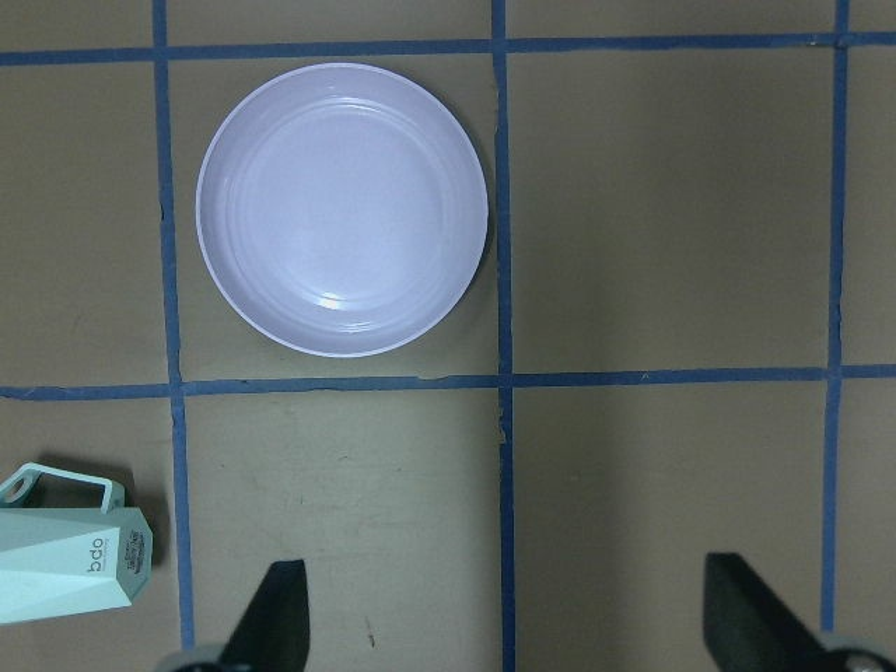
[INFO] fingertip distance (the cup at (63, 567)): 38 centimeters
